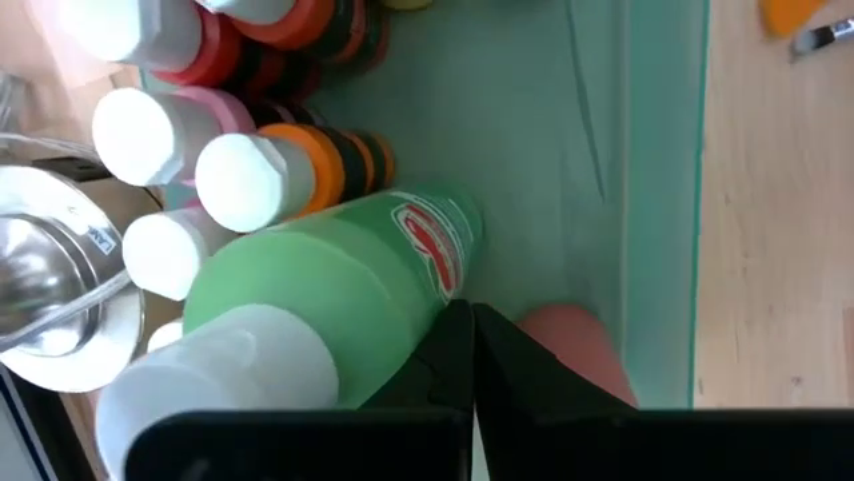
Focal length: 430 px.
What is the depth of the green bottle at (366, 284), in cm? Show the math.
Physical size ~ 3.9 cm
Opposite edges: (257, 232), (433, 316)
Size in the image = sqrt((433 - 257)**2 + (316 - 232)**2) = 195 px
Distance from the camera = focal length * physical size / size in the image = 430 * 3.9 / 195 = 8.6 cm
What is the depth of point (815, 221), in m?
0.180
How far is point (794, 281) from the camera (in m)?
0.186
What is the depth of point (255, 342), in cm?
6.6
